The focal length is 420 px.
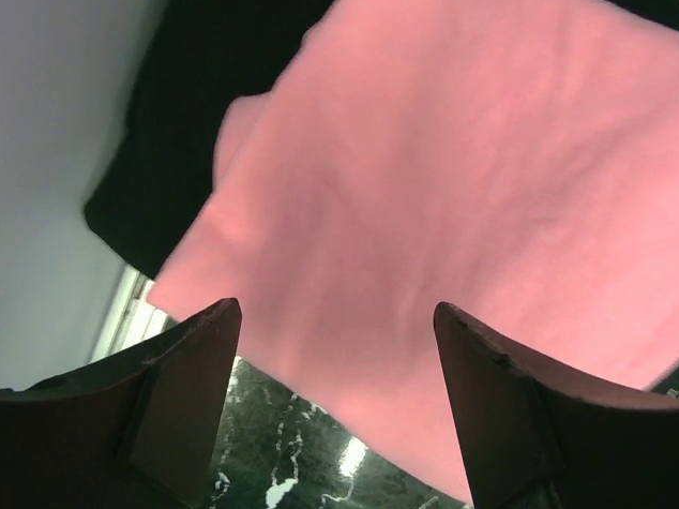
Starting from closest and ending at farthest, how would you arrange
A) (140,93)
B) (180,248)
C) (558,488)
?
(558,488) < (180,248) < (140,93)

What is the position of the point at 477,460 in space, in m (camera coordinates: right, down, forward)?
(0.035, 0.052, 0.105)

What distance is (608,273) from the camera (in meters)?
0.171

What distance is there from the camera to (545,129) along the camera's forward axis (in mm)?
158

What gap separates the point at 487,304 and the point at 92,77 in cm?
19.7

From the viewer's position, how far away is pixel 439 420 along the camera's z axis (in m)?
0.184

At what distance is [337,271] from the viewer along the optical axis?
0.169 metres

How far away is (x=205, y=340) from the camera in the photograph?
11.2cm

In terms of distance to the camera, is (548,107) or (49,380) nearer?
(49,380)

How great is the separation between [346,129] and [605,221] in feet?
0.361

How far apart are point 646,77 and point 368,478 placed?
268 millimetres

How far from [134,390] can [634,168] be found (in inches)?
7.21

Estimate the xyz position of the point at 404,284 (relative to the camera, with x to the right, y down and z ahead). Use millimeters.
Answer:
(26, 12, 170)

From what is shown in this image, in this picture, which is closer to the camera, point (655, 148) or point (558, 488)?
point (558, 488)

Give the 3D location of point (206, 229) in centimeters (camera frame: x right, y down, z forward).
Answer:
(-5.6, -1.0, 17.5)

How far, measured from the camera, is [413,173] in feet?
0.532

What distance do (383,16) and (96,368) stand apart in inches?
5.78

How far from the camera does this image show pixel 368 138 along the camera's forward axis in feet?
0.536

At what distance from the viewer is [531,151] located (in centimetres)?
16.0

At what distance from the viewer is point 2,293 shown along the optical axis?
19.0 centimetres

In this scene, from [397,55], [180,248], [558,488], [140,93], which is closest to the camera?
[558,488]

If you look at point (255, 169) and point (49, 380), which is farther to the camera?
point (255, 169)
